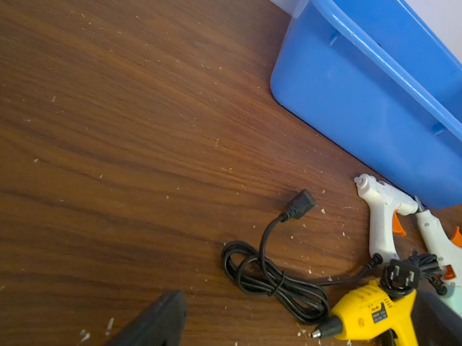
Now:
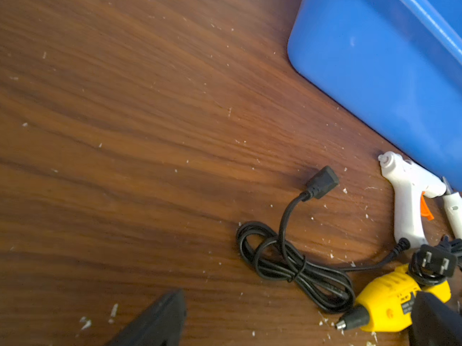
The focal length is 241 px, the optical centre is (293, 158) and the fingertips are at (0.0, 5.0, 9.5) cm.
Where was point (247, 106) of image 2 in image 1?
[233, 137]
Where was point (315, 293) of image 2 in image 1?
[293, 306]
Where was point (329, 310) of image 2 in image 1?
[306, 321]
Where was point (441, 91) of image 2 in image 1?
[405, 122]
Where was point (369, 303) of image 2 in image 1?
[343, 314]
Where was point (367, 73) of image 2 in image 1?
[341, 106]
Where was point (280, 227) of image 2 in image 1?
[260, 246]
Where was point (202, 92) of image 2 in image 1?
[192, 125]
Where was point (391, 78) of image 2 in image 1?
[362, 110]
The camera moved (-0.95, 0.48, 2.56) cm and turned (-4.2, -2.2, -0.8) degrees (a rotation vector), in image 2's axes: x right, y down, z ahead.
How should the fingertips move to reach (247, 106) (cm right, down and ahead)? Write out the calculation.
In image 1: (233, 137)
Lens distortion: small, but non-square pixels can throw off triangulation
Estimated depth ≈ 21.6 cm
Right of the camera ≈ -4.1 cm
Down from the camera ≈ -4.3 cm
From the fingertips = (right, down, depth) - fingertips = (-4.1, -4.3, 21.6) - (0.0, 5.0, 9.5) = (-4.1, -9.3, 12.1) cm
If I closed now, would that point be between the fingertips? no
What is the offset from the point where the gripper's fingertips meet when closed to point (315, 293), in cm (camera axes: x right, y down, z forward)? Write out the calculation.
In image 1: (293, 306)
Lens distortion: small
With the camera's turn undone = (293, 306) rotated by (4.2, 2.2, 0.8) degrees = (300, 283)
Disparity in x = 300 - 315 = -15 px
Pixels from centre = 300 - 293 = 7 px
Depth = (focal length · move right - pixels from centre · move ahead) / disparity = (241 · (-0.95) - 7 · 2.56) / (-15) = (-228.95 - 17.92) / (-15) = -246.87 / (-15) = 16.5 cm
Right of the camera ≈ 1.5 cm
Down from the camera ≈ 8.6 cm
From the fingertips = (right, down, depth) - fingertips = (1.5, 8.6, 16.5) - (0.0, 5.0, 9.5) = (1.5, 3.6, 7.0) cm
If I closed now, would that point be between the fingertips? no
